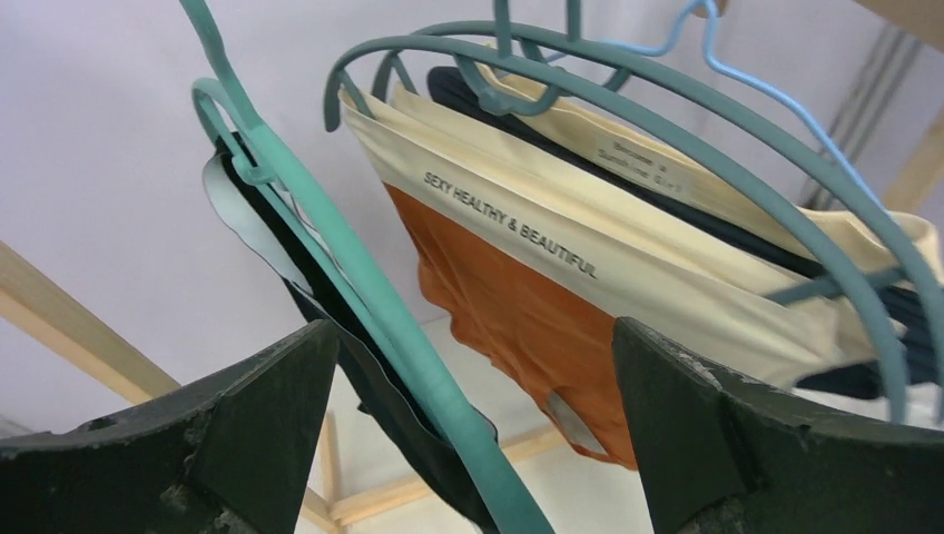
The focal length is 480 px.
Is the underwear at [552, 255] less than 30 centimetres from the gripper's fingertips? yep
